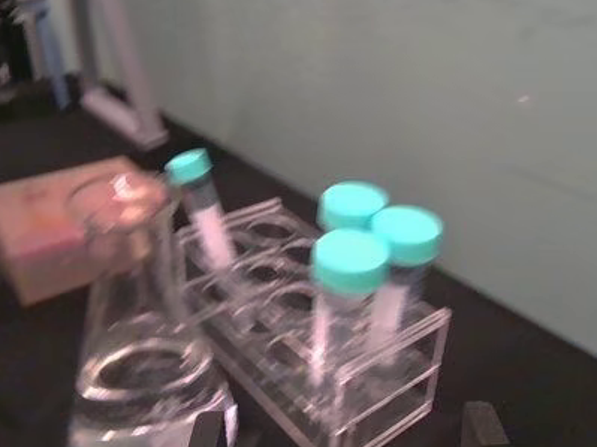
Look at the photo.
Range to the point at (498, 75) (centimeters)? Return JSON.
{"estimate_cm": 68}
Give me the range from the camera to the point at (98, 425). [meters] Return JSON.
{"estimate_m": 0.27}
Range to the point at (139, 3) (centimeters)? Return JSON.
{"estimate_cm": 125}
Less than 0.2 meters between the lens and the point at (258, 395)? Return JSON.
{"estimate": false}
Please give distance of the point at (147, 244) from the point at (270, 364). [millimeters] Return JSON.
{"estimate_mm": 124}
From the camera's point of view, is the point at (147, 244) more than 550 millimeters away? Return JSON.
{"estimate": false}
